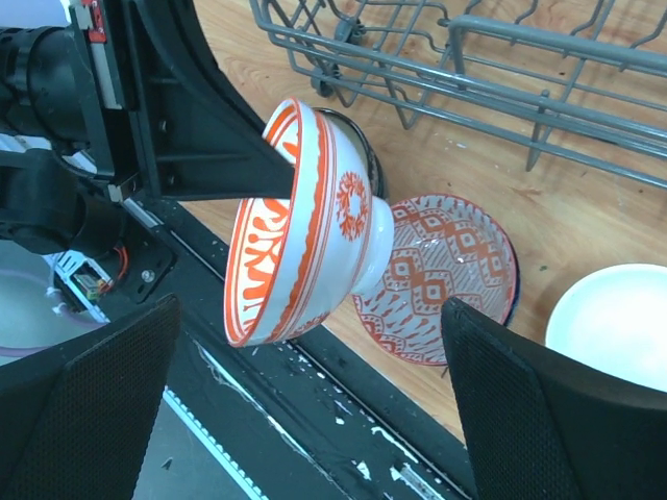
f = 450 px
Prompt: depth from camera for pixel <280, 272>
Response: roughly 15.5 centimetres

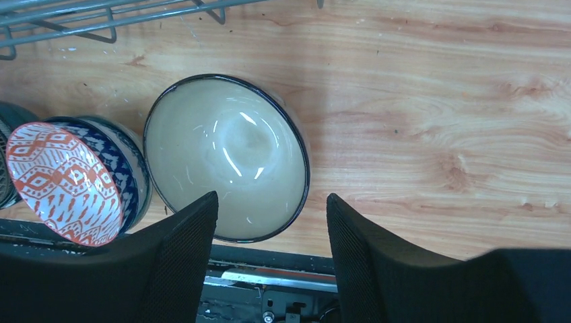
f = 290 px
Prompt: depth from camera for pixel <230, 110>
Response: roughly 23.6 centimetres

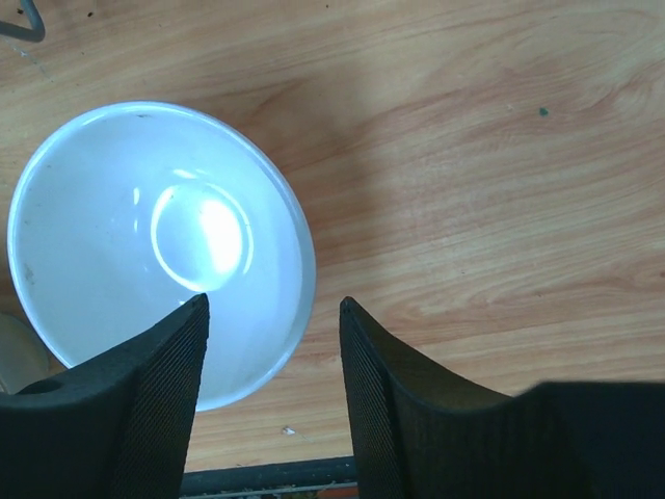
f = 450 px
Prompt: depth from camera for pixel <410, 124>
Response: roughly 19.3 centimetres

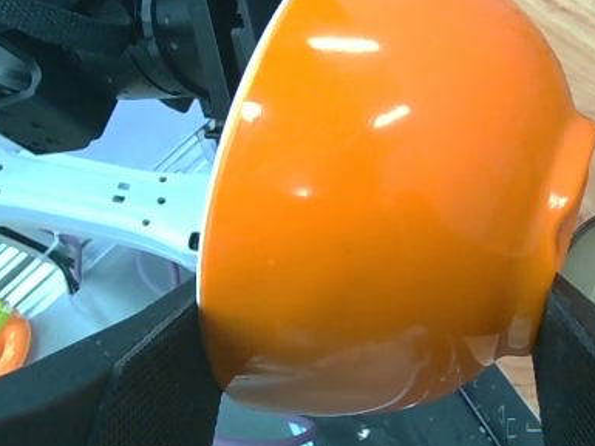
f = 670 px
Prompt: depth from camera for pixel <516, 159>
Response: roughly 11.1 centimetres

